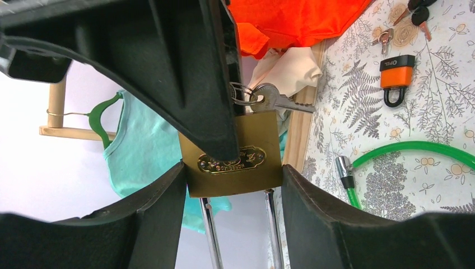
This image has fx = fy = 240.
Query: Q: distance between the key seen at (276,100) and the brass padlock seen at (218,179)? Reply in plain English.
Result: In the real scene, the key seen at (276,100) and the brass padlock seen at (218,179) are separated by 2.1 in, point to point.
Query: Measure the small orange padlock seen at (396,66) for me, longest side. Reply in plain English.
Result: The actual length of the small orange padlock seen at (396,66) is close to 2.7 in.
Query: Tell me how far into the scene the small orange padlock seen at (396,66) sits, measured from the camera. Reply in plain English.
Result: The estimated depth of the small orange padlock seen at (396,66) from the camera is 13.6 in.
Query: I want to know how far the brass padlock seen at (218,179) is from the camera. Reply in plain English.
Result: The z-distance from the camera to the brass padlock seen at (218,179) is 5.4 in.
